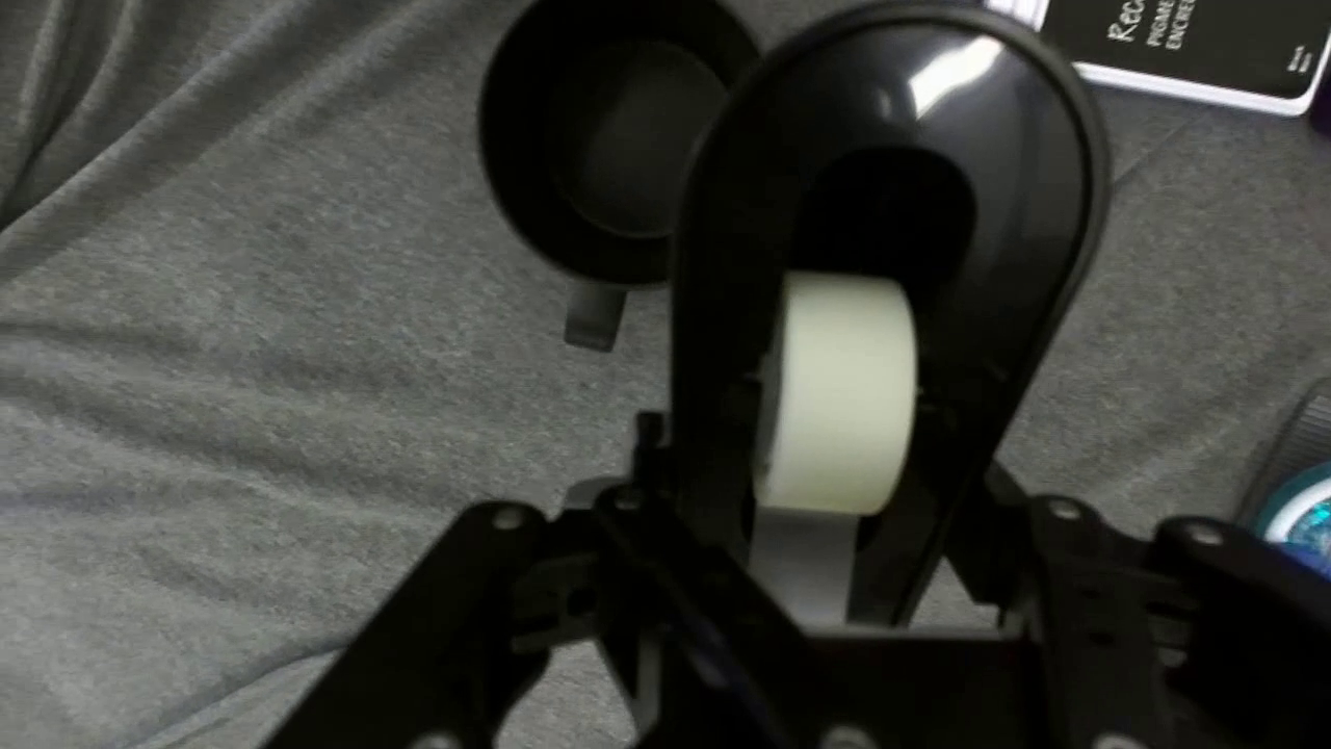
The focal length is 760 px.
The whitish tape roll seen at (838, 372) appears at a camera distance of 0.134 m.
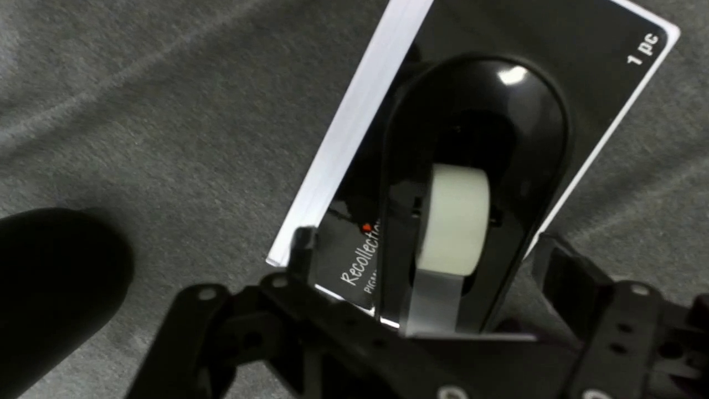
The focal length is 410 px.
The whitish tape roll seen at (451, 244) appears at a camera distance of 0.144 m.
